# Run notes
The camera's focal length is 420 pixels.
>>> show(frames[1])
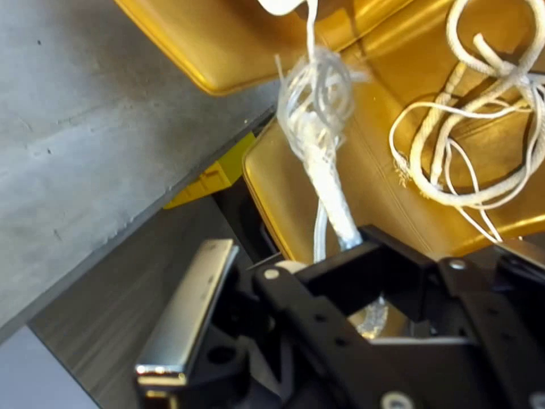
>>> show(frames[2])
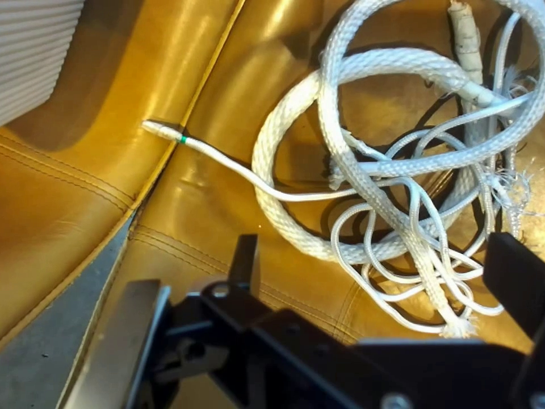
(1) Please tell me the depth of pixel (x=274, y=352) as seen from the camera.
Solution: 3.5 inches
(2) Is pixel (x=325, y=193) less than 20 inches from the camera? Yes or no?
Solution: yes
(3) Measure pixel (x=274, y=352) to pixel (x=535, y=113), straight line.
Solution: 11.7 inches
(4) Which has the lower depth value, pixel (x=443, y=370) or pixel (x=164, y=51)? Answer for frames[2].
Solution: pixel (x=443, y=370)
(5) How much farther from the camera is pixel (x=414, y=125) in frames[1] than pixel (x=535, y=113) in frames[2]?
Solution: 14.7 inches
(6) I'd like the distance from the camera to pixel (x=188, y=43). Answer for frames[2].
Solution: 11.8 inches
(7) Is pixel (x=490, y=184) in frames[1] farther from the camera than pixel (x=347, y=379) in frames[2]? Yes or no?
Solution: yes
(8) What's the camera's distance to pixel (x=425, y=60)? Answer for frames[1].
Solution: 24.2 inches
